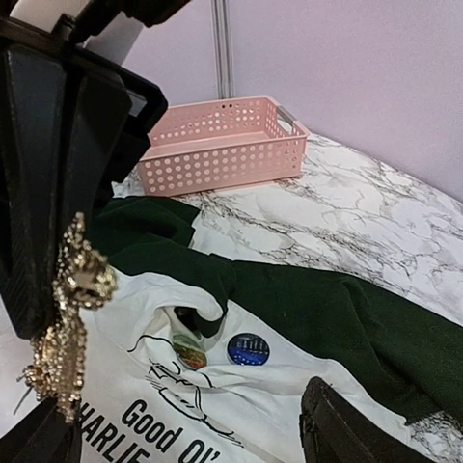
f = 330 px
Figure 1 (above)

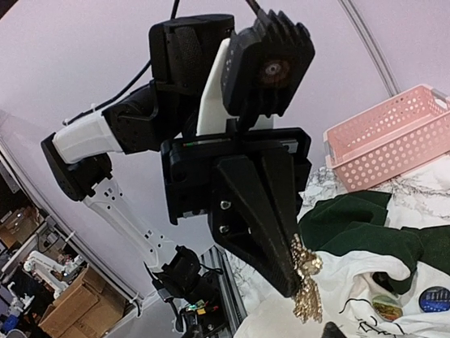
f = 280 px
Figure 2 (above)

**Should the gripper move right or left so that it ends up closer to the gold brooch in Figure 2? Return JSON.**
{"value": "right"}

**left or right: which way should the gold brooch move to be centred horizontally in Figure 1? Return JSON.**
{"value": "right"}

